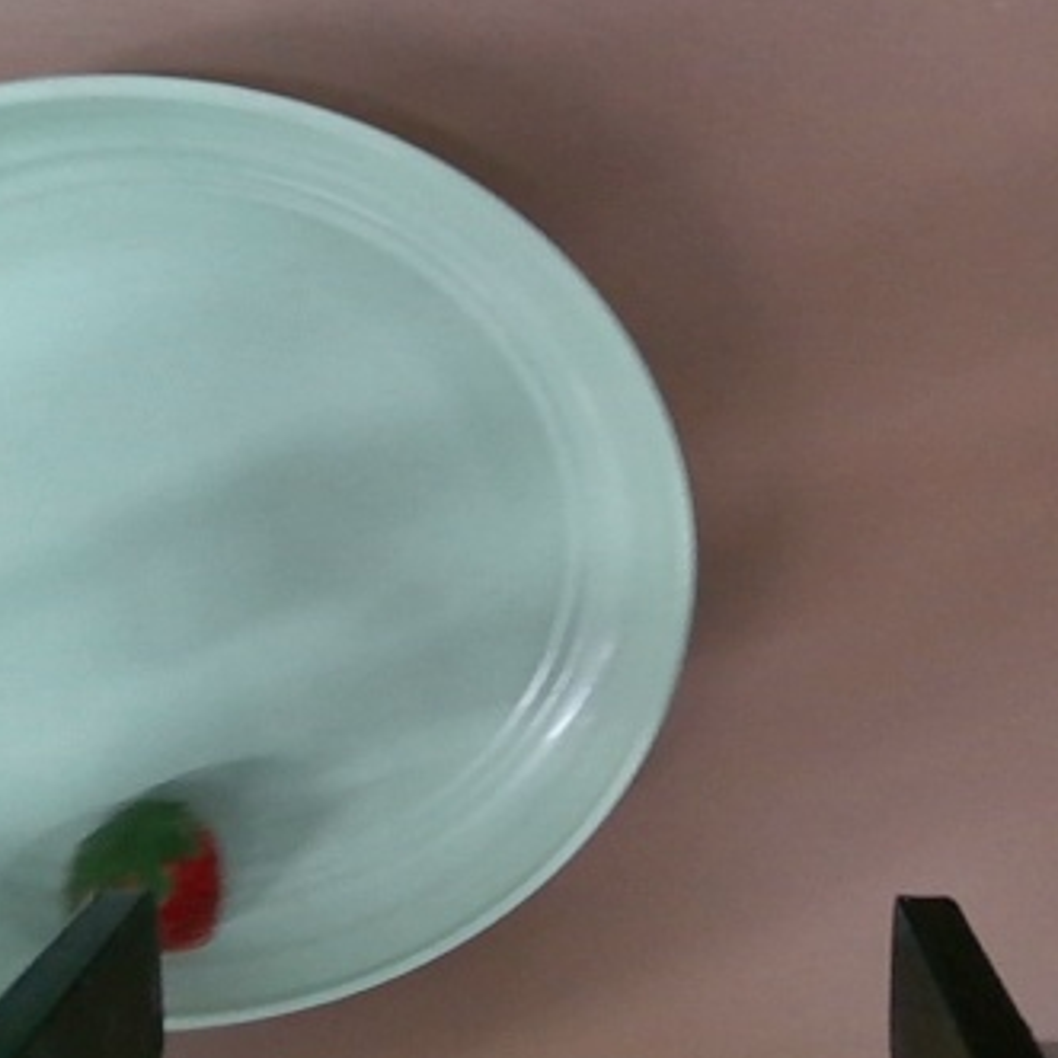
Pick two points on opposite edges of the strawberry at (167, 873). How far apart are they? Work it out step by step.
Real span ~ 3.0 cm
Opposite edges: (87, 836), (217, 896)
Span in pixels = sqrt((217 - 87)**2 + (896 - 836)**2) = 143 px
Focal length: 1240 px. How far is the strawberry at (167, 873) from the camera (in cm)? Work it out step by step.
Distance from the camera = focal length * real span / span in pixels = 1240 * 3.0 / 143 = 26.0 cm
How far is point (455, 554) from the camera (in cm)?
25.9
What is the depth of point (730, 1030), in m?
0.34
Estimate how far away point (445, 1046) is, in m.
0.32
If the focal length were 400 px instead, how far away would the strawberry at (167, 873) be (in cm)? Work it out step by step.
Distance from the camera = focal length * real span / span in pixels = 400 * 3.0 / 143 = 8.4 cm
